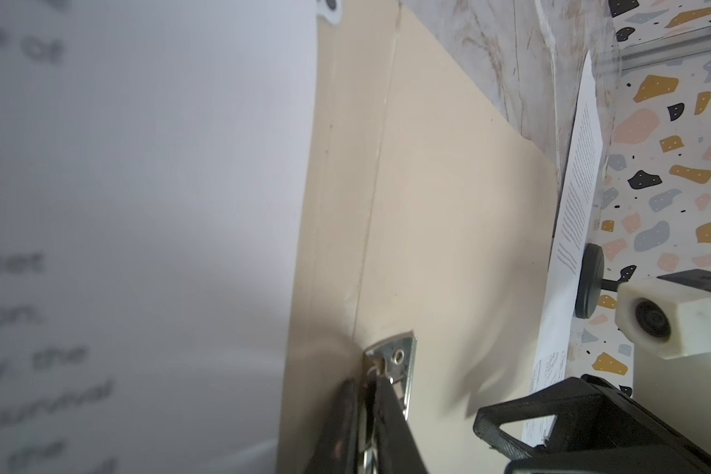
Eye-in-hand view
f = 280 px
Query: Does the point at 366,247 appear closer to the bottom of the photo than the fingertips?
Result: No.
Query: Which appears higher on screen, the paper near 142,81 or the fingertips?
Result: The paper near 142,81 is higher in the picture.
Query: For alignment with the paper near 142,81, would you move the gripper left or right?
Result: Left, judging by the image.
